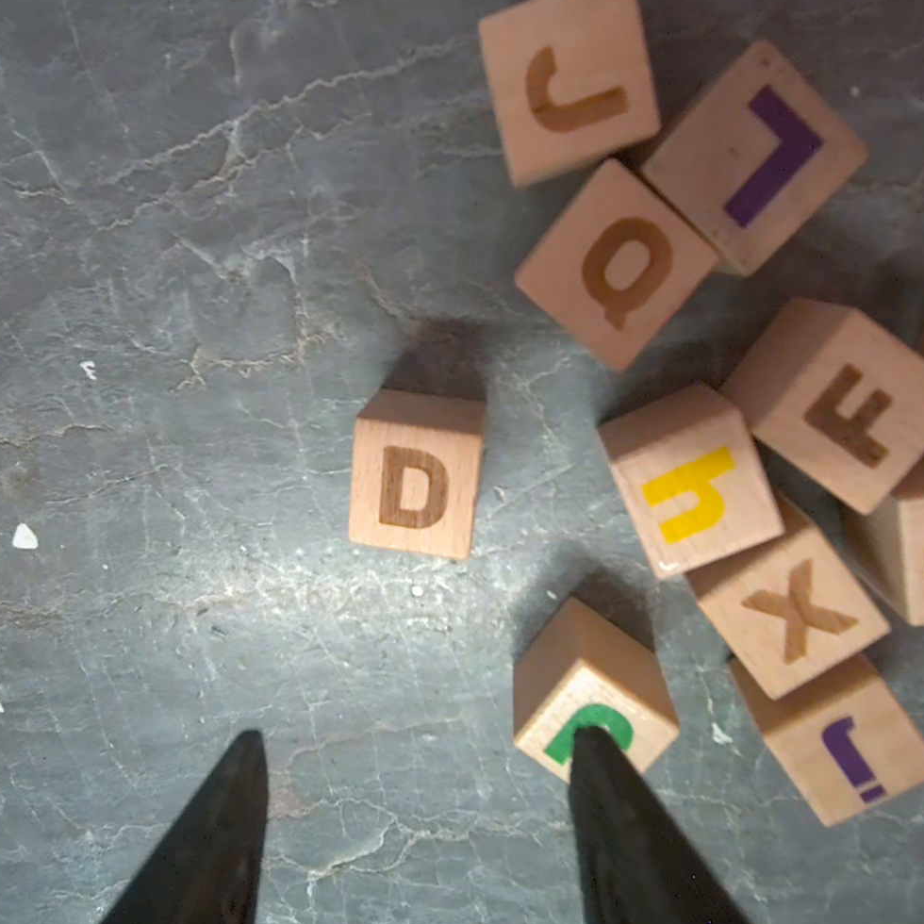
Horizontal alignment with the green-lettered block requires moving which way, left or right?
(A) right
(B) left
=> A
How far from the camera would you say the green-lettered block is?
(A) 26.8 cm
(B) 8.6 cm
(C) 4.9 cm
(D) 15.2 cm
=> D
